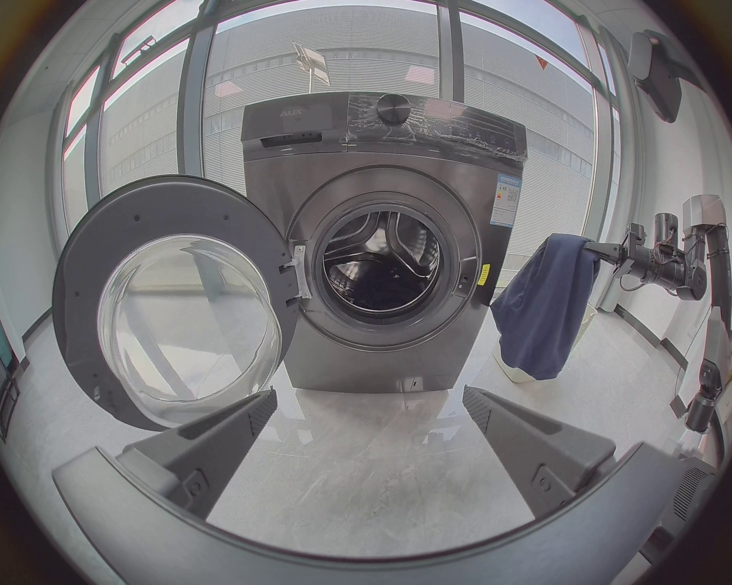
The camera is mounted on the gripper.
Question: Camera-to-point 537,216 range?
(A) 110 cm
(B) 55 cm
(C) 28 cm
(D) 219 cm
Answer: (A) 110 cm

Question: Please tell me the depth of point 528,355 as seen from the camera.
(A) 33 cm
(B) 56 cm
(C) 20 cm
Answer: (A) 33 cm

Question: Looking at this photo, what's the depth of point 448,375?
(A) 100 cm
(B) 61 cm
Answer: (B) 61 cm

